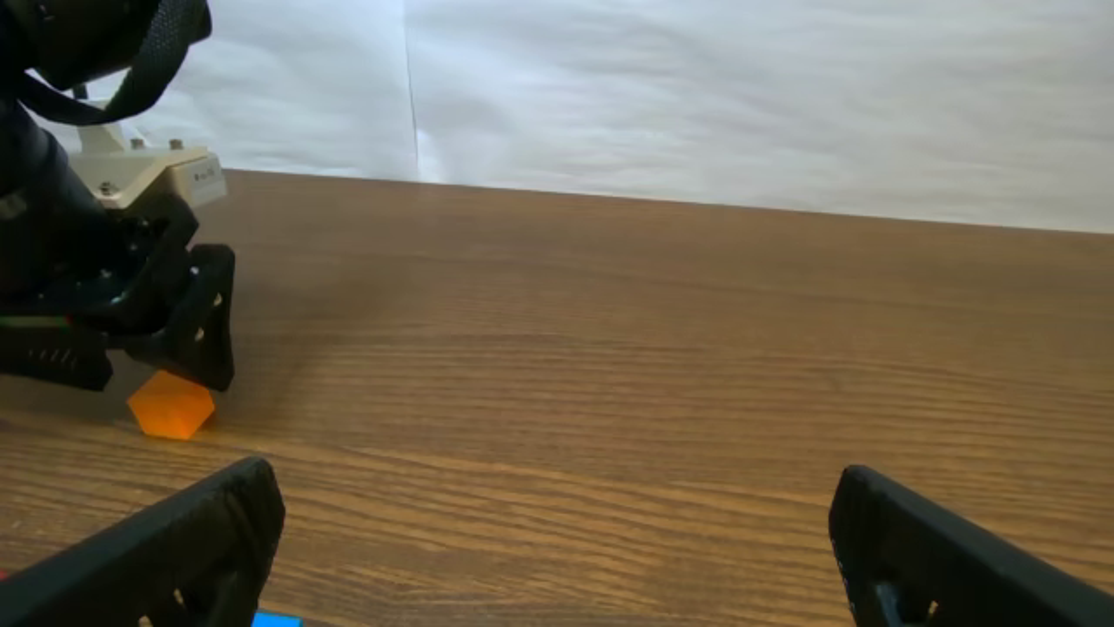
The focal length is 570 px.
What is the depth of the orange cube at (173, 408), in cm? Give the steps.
Actual size: about 3.8 cm
Edges: (146, 380), (195, 430)
Apparent size = sqrt((195 - 146)^2 + (430 - 380)^2) = 70 px
Depth = focal length * actual size / apparent size = 570 * 3.8 / 70 = 30.9 cm
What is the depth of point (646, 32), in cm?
53.2
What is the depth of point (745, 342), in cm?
41.3
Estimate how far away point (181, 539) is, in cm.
7.4
